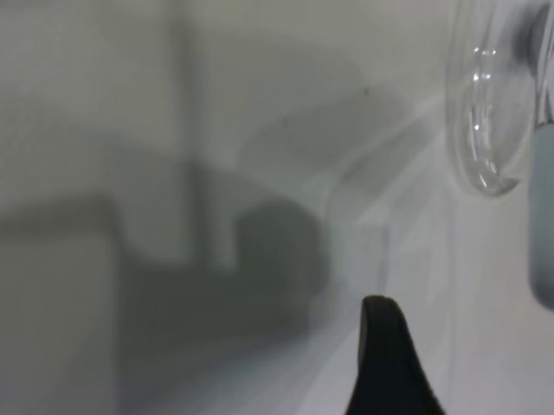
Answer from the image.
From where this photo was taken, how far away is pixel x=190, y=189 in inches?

4.2 inches

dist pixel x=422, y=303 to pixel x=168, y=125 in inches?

5.0 inches

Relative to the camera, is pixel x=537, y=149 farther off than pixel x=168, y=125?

yes

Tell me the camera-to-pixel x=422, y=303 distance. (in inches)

7.5 inches

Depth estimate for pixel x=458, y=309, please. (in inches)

8.6 inches

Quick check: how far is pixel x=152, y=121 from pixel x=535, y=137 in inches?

7.9 inches

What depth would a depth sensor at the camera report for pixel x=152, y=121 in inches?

3.8 inches

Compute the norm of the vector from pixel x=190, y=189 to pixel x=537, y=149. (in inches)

7.6 inches

